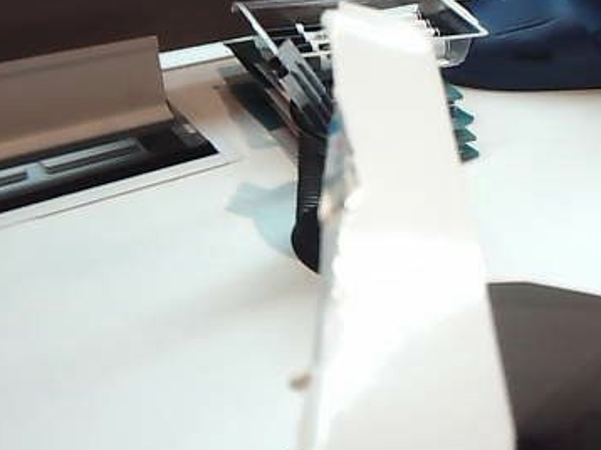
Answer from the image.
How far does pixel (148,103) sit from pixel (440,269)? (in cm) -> 54.6
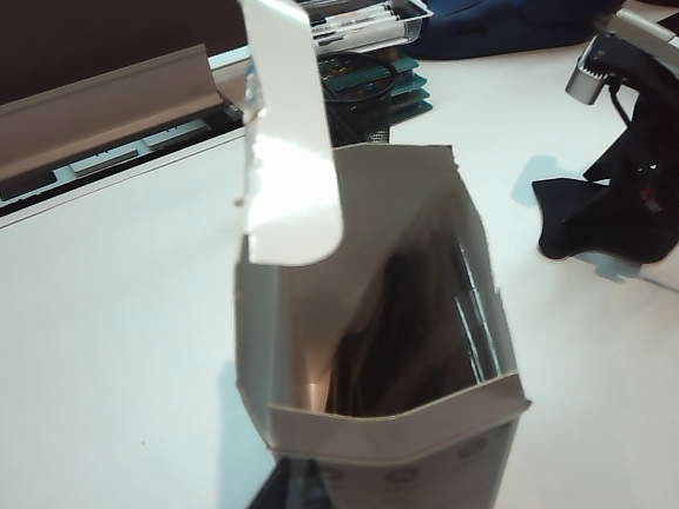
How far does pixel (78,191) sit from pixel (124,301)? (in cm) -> 16.2
